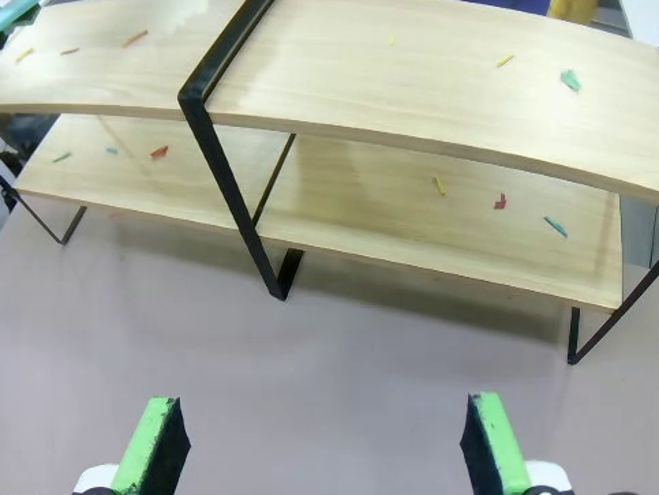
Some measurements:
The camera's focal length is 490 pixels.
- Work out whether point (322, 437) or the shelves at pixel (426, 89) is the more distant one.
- point (322, 437)
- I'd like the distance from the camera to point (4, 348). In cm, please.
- 67.4 centimeters
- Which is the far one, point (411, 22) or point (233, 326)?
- point (233, 326)
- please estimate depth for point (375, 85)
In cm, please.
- 37.1 centimeters
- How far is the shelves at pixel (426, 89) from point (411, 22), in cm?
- 9.5 centimeters
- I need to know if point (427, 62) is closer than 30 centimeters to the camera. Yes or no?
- no
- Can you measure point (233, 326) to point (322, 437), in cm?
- 19.3 centimeters
